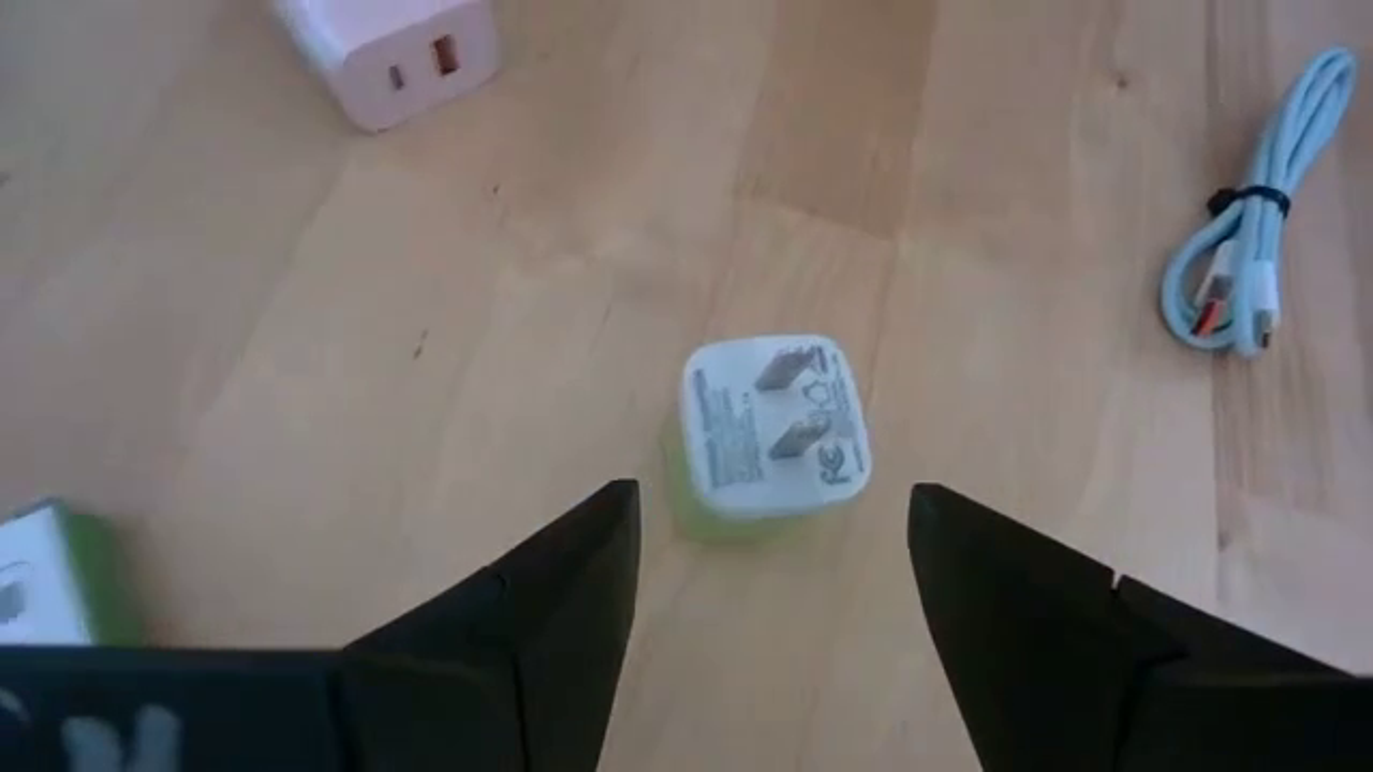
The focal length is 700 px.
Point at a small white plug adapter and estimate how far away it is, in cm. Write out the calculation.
Position in the image: (402, 54)
Endpoints: (314, 65), (498, 65)
Span in pixels = 498 - 314 = 184 px
True span ≈ 4.4 cm
Depth = focal length · true span / span in pixels = 700 · 4.4 / 184 = 16.7 cm
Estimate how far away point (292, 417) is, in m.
0.147
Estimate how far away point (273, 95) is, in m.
0.174
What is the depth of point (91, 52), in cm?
17.0
